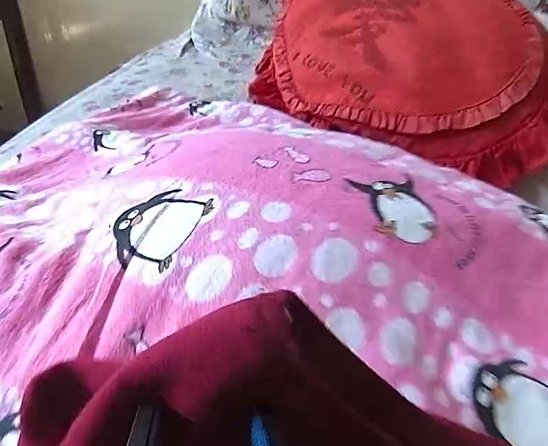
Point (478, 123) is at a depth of 42 cm.
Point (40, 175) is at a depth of 36 cm.
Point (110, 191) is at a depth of 26 cm.
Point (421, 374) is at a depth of 16 cm.
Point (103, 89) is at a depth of 64 cm.
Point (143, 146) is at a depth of 38 cm.
